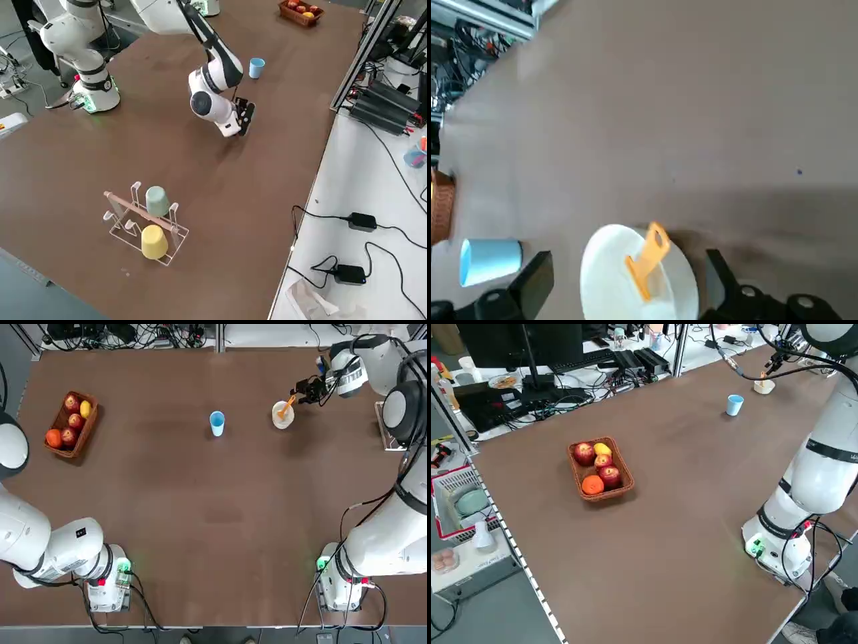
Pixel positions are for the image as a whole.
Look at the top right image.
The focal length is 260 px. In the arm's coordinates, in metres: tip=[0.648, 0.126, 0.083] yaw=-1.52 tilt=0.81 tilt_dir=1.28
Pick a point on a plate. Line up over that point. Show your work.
Plate: at (610, 267)
Where the gripper would land: (672, 242)
Offset right in the image ≈ -0.085 m
Offset up in the image ≈ -0.034 m
Image right, in the arm's axes = (cos(yaw), sin(yaw)) = (cos(-1.52), sin(-1.52)) = (0.051, -0.999)
Image up, in the arm's axes = (-sin(yaw), cos(yaw)) = (0.999, 0.051)
Move = offset right × image right + offset up × image up = -0.085 × (0.051, -0.999) + (-0.034) × (0.999, 0.051) = (-0.038, 0.083) m
Goal = tip + move = (0.648, 0.126) + (-0.038, 0.083) = (0.610, 0.209) m
Distance to move = √((-0.038)² + 0.083²) = 0.091 m
Lined up to begin with (within 0.02 m)? 0.091 ≥ 0.02, so no
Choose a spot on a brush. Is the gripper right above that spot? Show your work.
Brush: at (648, 259)
Where the gripper would land: (672, 242)
Offset right in the image ≈ -0.027 m
Offset up in the image ≈ -0.016 m
Image right, in the arm's axes = (cos(yaw), sin(yaw)) = (cos(-1.52), sin(-1.52)) = (0.051, -0.999)
Image up, in the arm's axes = (-sin(yaw), cos(yaw)) = (0.999, 0.051)
Move = offset right × image right + offset up × image up = -0.027 × (0.051, -0.999) + (-0.016) × (0.999, 0.051) = (-0.017, 0.026) m
Goal = tip + move = (0.648, 0.126) + (-0.017, 0.026) = (0.631, 0.152) m
Distance to move = √((-0.017)² + 0.026²) = 0.031 m
Lined up (within 0.02 m)? 0.031 ≥ 0.02, so no
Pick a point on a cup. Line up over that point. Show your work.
Cup: at (489, 260)
Where the gripper would land: (672, 242)
Offset right in the image ≈ -0.378 m
Offset up in the image ≈ -0.071 m
Image right, in the arm's axes = (cos(yaw), sin(yaw)) = (cos(-1.52), sin(-1.52)) = (0.051, -0.999)
Image up, in the arm's axes = (-sin(yaw), cos(yaw)) = (0.999, 0.051)
Move = offset right × image right + offset up × image up = -0.378 × (0.051, -0.999) + (-0.071) × (0.999, 0.051) = (-0.090, 0.374) m
Goal = tip + move = (0.648, 0.126) + (-0.090, 0.374) = (0.558, 0.500) m
Distance to move = √((-0.090)² + 0.374²) = 0.385 m
Lined up to begin with (within 0.02 m)? 0.385 ≥ 0.02, so no
